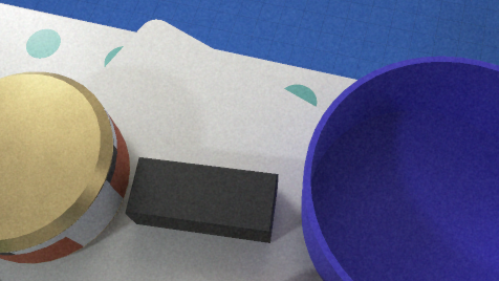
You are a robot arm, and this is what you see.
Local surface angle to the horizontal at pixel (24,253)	89°
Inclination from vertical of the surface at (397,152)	90°
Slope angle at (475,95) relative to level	87°
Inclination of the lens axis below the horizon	65°
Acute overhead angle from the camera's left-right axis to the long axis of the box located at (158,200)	8°
